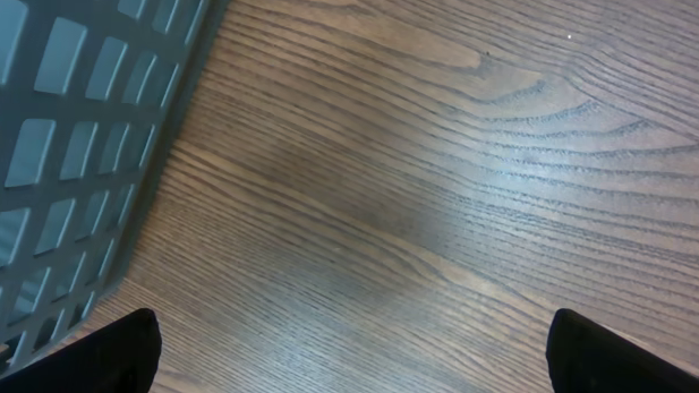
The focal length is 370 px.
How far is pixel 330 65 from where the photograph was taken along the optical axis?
0.234 metres

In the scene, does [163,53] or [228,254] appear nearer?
[163,53]

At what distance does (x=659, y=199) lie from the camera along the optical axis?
21.8 cm

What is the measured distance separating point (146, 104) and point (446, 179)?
6.98 inches

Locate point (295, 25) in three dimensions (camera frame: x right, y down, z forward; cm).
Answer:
(-3.5, -10.9, 23.4)

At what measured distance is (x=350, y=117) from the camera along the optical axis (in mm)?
236

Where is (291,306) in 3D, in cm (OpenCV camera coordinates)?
(-4.0, 7.7, 25.6)

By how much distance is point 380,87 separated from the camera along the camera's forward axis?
232 millimetres

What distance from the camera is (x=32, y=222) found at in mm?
148

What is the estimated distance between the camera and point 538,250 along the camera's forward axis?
23.0 centimetres

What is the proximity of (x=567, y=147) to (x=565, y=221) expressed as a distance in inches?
1.78

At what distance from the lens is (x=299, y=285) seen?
25.3 centimetres

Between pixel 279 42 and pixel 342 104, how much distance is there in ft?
0.189

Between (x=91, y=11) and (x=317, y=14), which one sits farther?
(x=317, y=14)

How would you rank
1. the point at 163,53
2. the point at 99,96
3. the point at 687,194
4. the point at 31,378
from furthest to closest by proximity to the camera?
1. the point at 687,194
2. the point at 163,53
3. the point at 99,96
4. the point at 31,378

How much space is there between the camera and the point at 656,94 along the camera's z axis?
212 millimetres

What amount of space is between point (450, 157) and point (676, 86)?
0.435ft

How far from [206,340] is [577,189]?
0.890ft

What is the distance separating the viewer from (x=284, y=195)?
0.812 ft

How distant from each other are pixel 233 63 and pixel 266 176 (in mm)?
77

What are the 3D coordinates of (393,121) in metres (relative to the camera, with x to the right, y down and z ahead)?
(0.028, -0.047, 0.233)

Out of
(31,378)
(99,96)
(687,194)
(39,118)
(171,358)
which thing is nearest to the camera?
(31,378)

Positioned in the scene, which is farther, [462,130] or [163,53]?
[462,130]
